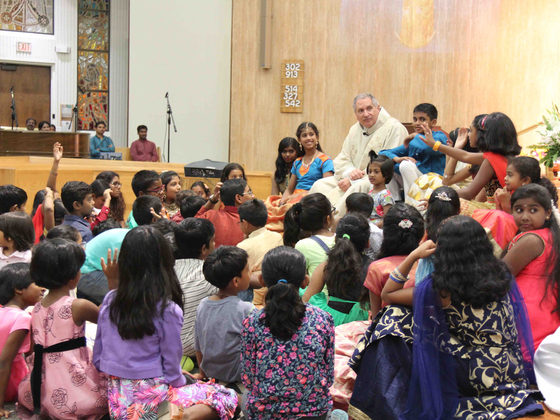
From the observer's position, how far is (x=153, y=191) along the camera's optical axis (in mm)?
4727

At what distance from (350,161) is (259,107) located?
4.42 m

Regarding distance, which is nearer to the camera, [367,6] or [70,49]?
[367,6]

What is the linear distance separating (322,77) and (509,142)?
5.95 metres

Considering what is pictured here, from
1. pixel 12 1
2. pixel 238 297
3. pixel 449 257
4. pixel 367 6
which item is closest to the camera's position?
pixel 449 257

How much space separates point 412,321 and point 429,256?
0.91 ft

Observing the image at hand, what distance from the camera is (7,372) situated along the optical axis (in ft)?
8.30

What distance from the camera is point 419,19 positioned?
29.4ft

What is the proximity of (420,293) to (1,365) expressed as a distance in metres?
1.81

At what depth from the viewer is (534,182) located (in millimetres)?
3153

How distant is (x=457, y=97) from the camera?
8959mm

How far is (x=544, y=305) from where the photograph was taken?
2.66 metres

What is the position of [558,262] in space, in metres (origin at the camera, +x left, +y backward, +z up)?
(-1.28, -2.65, -0.24)

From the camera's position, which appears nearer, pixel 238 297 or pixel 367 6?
pixel 238 297

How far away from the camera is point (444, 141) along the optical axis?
15.2 feet

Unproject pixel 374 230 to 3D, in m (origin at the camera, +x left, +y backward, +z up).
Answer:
(-0.56, -3.44, -0.12)

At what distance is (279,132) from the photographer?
9586 millimetres

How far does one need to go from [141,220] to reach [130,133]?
25.2ft

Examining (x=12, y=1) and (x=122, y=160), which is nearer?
(x=122, y=160)

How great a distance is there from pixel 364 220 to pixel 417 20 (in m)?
6.85

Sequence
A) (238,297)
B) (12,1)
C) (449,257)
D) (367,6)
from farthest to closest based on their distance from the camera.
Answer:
(12,1) > (367,6) > (238,297) > (449,257)

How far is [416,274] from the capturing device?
7.70 ft

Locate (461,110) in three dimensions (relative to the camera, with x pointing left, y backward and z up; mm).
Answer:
(-2797, -8951, 1543)
